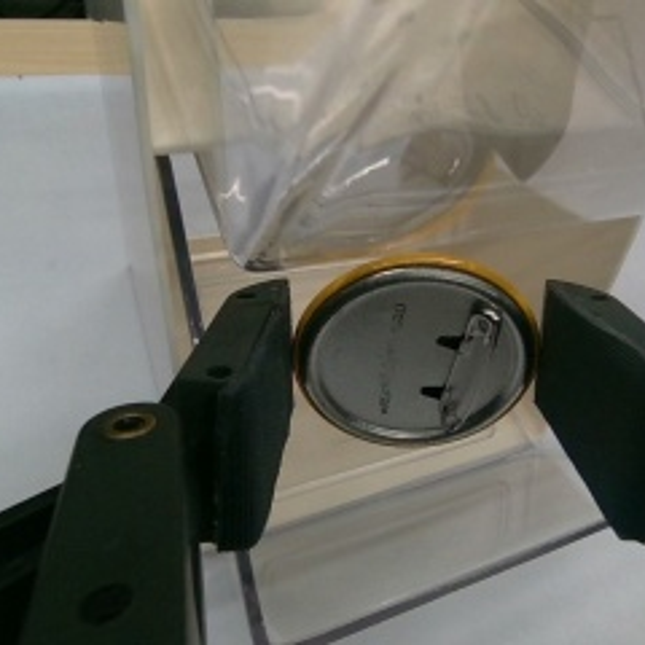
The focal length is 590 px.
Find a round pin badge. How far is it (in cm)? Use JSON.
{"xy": [420, 353], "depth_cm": 10.7}
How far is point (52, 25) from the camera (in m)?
0.337
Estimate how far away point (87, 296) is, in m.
0.231
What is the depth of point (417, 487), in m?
0.211
